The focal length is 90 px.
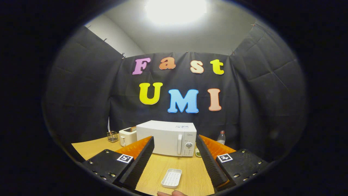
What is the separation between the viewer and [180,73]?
3.589ft

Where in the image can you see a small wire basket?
[112, 136]

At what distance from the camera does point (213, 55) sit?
3.723ft

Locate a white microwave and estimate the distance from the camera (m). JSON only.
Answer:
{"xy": [163, 137], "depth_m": 0.511}

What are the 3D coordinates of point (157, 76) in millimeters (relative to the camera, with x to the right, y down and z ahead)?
(-252, -370, 1107)

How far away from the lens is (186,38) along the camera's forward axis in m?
1.788

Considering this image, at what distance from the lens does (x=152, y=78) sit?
1.109 meters

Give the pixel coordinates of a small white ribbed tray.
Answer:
(171, 178)

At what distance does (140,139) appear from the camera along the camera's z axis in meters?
0.527

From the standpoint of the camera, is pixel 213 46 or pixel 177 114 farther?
pixel 213 46

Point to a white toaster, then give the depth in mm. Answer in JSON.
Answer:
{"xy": [127, 135], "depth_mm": 532}

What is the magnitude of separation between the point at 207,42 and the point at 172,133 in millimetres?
2584

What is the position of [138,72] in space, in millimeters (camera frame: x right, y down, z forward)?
(-553, -480, 1142)

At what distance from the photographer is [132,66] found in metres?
1.168

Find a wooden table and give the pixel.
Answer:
[89,148]

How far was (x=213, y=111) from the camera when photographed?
957 mm

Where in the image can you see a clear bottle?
(222,137)

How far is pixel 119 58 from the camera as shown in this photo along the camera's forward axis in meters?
1.158

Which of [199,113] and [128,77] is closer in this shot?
[199,113]

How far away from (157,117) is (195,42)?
7.716 feet

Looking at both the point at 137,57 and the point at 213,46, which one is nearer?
the point at 137,57

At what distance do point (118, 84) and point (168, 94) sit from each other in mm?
789

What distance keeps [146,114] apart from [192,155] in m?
0.730
